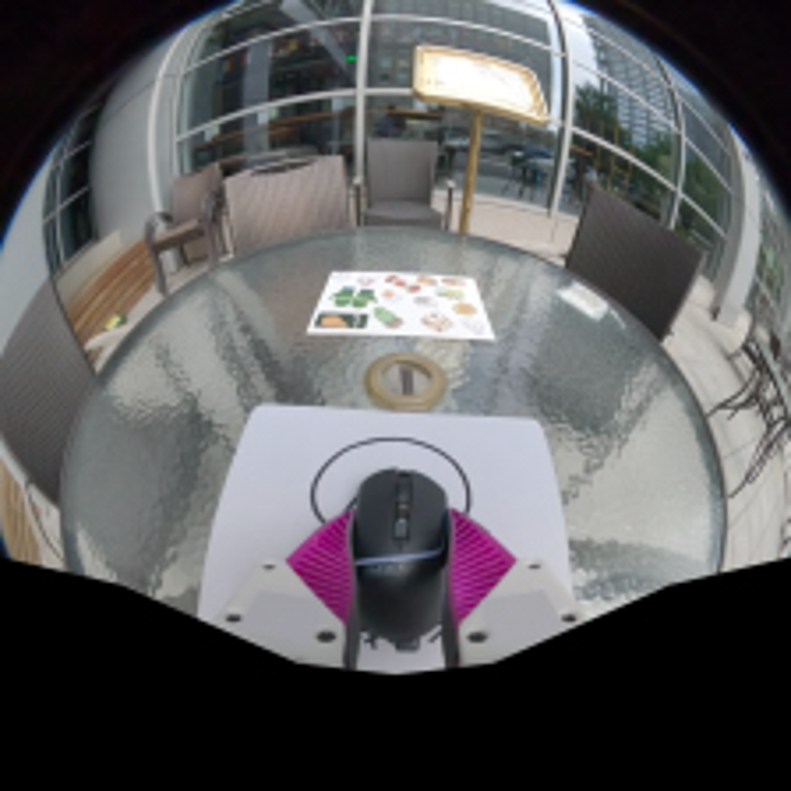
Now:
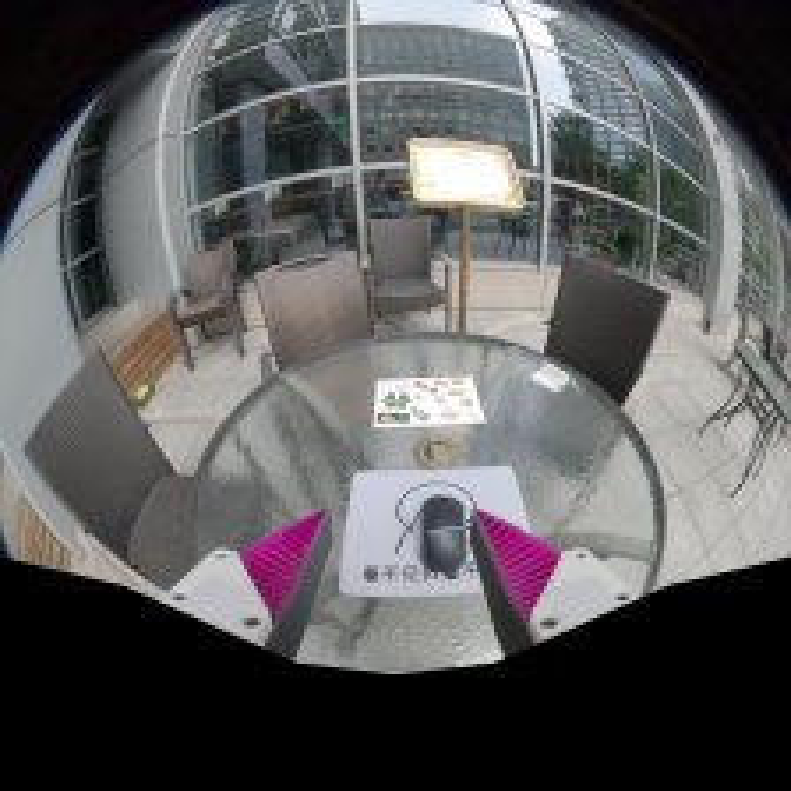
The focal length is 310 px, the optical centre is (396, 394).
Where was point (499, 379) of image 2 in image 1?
[513, 289]
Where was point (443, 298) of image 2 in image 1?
[442, 224]
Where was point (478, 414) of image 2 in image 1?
[483, 328]
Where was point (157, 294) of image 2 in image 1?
[137, 222]
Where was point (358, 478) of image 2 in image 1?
[257, 417]
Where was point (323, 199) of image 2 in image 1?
[320, 121]
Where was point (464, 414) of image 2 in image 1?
[460, 325]
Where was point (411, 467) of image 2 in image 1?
[355, 405]
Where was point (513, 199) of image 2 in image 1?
[535, 112]
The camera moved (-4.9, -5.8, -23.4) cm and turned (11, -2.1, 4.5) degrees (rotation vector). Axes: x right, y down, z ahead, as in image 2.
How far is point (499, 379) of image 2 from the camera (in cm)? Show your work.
In image 1: (513, 289)
Lens distortion: too large to triangulate
Depth ≈ 68.8 cm
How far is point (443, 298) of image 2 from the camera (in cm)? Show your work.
In image 1: (442, 224)
Lens distortion: too large to triangulate
Depth ≈ 210.5 cm
